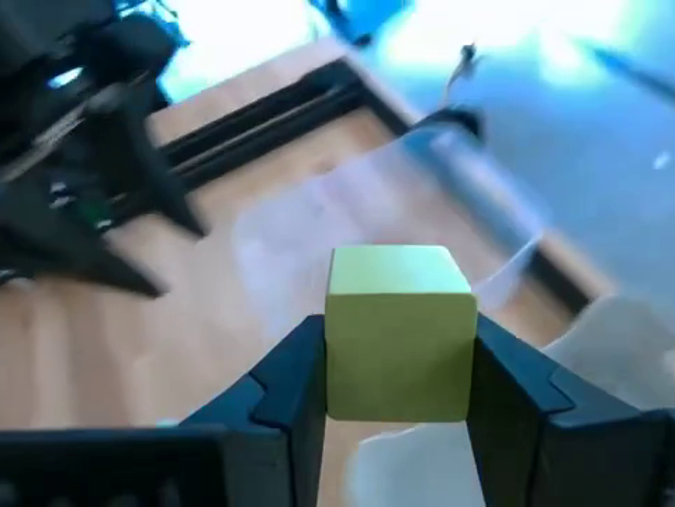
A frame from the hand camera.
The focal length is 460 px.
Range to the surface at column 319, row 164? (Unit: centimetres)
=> Somewhere near 50.2 cm.
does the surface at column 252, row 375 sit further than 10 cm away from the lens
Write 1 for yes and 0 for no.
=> 0
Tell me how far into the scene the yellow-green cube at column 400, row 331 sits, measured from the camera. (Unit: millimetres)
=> It's 92 mm away.
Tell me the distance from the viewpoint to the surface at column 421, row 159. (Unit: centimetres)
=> Close to 44.9 cm.
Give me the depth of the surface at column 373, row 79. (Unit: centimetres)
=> The surface at column 373, row 79 sits about 54.4 cm away.
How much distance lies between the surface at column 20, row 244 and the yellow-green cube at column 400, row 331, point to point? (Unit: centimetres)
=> It's about 18.0 cm.
